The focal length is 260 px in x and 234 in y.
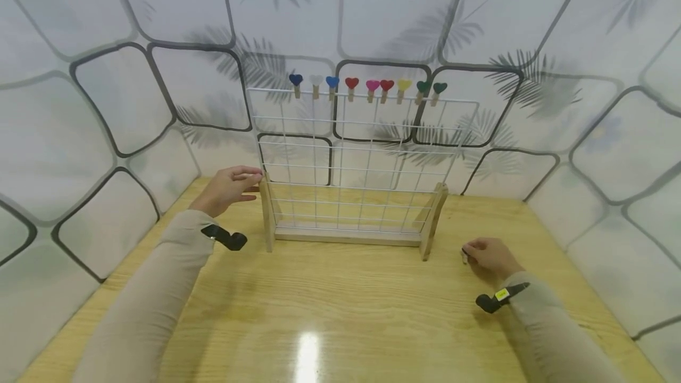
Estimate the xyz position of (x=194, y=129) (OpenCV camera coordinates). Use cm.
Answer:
(-36.5, -17.3, 64.2)

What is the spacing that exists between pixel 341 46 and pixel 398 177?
1.268 ft

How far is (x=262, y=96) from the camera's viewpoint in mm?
560

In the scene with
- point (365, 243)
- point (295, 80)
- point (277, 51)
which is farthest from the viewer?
point (365, 243)

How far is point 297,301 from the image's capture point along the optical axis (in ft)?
1.575

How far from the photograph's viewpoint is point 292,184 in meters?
0.728

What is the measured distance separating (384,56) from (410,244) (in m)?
0.449

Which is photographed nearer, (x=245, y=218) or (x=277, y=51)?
(x=277, y=51)

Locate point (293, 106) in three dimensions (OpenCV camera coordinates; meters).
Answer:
(-0.104, -0.212, 0.578)

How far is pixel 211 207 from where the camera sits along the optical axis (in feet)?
1.336

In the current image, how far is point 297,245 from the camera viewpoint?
1.925 feet

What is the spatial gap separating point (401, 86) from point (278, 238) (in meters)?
0.438

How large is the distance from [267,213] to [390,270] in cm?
29.1

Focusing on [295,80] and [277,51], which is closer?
[295,80]

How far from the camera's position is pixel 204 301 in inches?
18.41

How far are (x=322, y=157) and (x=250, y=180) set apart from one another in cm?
25.7

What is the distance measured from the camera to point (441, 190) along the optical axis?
1.615 feet

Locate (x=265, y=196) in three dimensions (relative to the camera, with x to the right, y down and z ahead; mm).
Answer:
(-146, 13, 501)

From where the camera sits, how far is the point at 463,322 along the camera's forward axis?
470 mm

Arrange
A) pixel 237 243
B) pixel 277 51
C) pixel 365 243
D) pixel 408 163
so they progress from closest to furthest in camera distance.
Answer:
pixel 237 243 < pixel 277 51 < pixel 365 243 < pixel 408 163

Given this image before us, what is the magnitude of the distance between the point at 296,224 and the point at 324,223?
0.066m

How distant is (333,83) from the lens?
1.177ft
